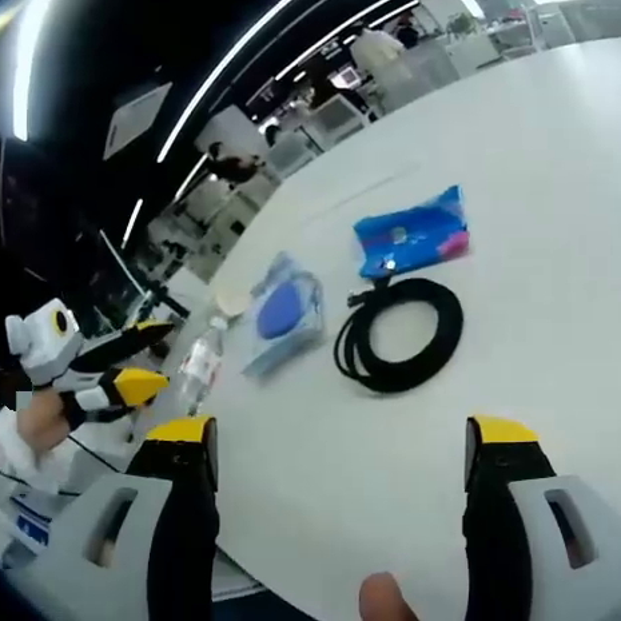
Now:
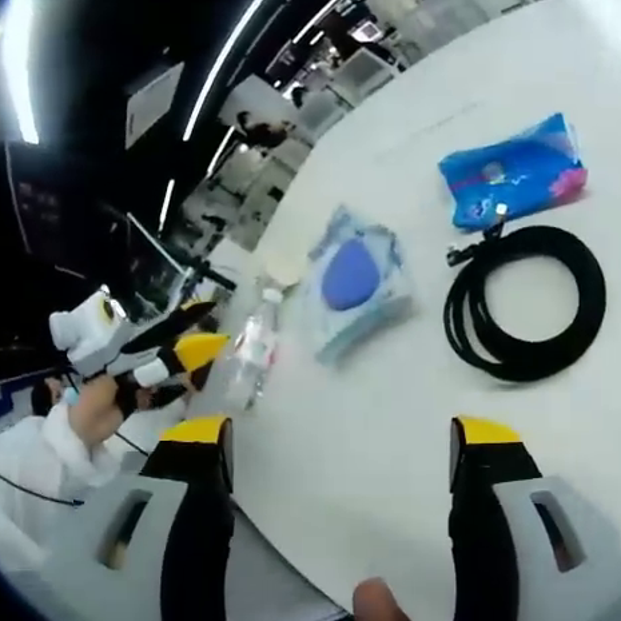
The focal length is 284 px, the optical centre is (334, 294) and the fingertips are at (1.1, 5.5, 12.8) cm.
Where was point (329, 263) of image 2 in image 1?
[266, 300]
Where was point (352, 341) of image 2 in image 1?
[274, 363]
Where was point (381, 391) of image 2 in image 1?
[291, 401]
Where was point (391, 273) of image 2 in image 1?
[309, 310]
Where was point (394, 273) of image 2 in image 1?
[311, 310]
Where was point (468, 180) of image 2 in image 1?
[377, 240]
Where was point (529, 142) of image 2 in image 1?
[431, 209]
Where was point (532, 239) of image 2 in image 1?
[413, 288]
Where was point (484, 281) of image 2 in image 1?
[372, 318]
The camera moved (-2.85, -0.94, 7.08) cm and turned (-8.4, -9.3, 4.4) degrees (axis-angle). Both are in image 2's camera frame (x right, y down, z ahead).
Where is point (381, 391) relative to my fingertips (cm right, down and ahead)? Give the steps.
Same point in image 1: (291, 401)
Lens distortion: too large to triangulate
Depth by eye ≈ 20.9 cm
Right of the camera ≈ 3.7 cm
Down from the camera ≈ 7.6 cm
From the fingertips = (right, down, depth) - fingertips = (3.7, 7.6, 20.9) - (1.1, 5.5, 12.8) = (2.6, 2.1, 8.1) cm
Would the fingertips close on that exact spot? no
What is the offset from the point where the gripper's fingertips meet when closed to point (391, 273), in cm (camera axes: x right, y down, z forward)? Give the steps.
Same point in image 1: (309, 310)
Lens distortion: small
Without the rotation = (309, 310) rotated by (8.4, 9.3, -4.4) degrees = (355, 268)
Shift in x = 355 - 391 = -36 px
Pixels from centre = 355 - 334 = 21 px
Depth = (focal length · move right - pixels from centre · move ahead) / shift = (284 · (-2.85) - 21 · 7.08) / (-36) = (-809.4 - 148.68) / (-36) = -958.08 / (-36) = 26.6 cm
Right of the camera ≈ 5.5 cm
Down from the camera ≈ -2.0 cm
From the fingertips = (right, down, depth) - fingertips = (5.5, -2.0, 26.6) - (1.1, 5.5, 12.8) = (4.4, -7.5, 13.8) cm
Would the fingertips close on that exact spot? no
